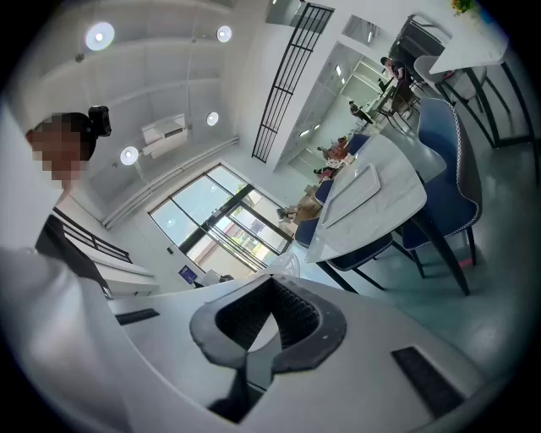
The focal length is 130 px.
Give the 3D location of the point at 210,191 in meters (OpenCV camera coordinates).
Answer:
(-2.340, -0.801, 4.542)

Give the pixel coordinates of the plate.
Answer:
[287, 265]

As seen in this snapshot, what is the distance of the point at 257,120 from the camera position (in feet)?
14.286

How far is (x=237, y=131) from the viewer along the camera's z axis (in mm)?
5101

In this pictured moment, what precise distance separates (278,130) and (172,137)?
380.1cm

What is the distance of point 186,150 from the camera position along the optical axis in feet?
14.183

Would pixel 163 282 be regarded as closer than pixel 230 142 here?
Yes

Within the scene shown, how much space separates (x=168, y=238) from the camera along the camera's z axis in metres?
3.246

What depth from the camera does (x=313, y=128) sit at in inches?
212.71

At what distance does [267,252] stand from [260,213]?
148.8cm

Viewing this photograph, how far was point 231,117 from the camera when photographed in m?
4.625

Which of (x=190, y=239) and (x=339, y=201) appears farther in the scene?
(x=190, y=239)

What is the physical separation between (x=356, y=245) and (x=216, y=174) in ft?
18.464

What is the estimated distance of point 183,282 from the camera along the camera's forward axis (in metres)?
2.695

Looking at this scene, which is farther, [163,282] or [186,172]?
[186,172]

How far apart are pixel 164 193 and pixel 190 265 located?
8.606 feet

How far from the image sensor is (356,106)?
148.34 inches

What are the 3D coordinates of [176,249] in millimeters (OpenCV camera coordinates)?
(-2736, 1064, 3049)
